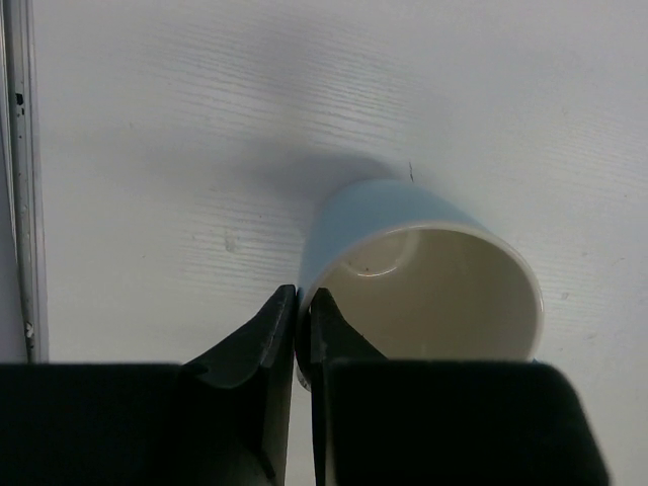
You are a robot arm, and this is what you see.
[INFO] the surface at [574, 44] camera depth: 7.8 inches
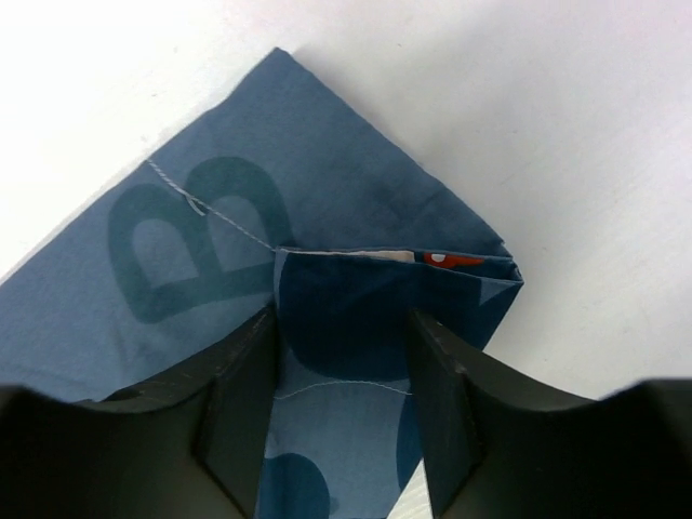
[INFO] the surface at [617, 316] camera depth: 6.2 inches
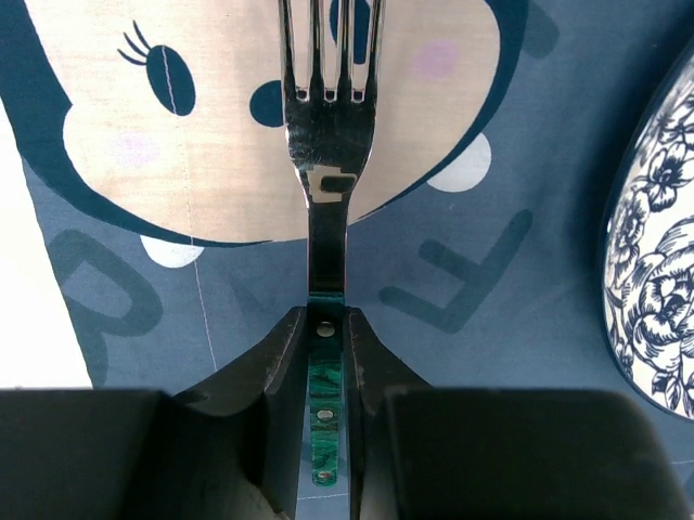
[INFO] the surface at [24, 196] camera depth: 5.3 inches
